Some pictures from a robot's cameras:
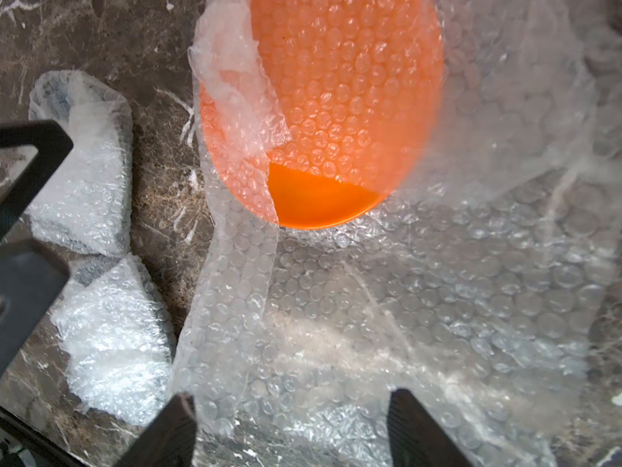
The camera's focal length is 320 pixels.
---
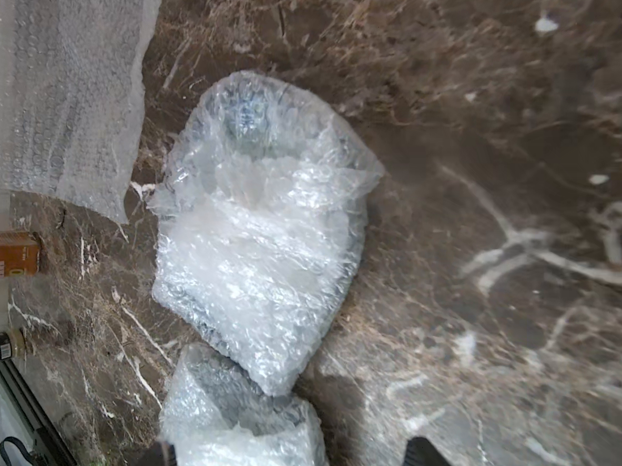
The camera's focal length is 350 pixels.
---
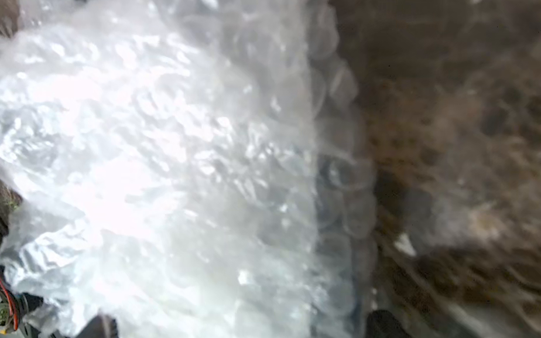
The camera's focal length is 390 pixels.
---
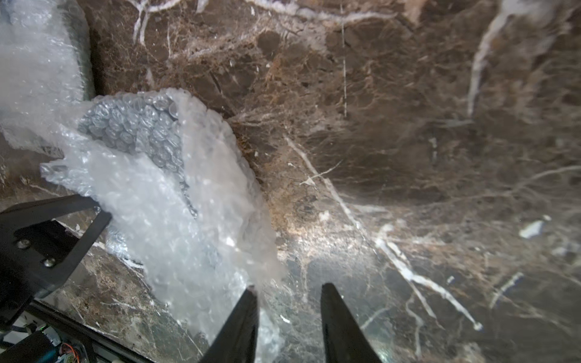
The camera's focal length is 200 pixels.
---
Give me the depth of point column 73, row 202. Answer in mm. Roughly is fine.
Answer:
169 mm.
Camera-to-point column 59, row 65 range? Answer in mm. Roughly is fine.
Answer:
172 mm.
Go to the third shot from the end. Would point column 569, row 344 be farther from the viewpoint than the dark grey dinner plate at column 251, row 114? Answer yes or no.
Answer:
No.
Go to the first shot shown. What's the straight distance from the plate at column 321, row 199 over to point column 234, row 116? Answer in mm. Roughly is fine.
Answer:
74 mm.
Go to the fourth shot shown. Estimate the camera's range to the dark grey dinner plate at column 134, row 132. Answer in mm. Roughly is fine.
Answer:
138 mm.
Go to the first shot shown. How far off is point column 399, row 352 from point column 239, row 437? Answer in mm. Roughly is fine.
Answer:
164 mm.
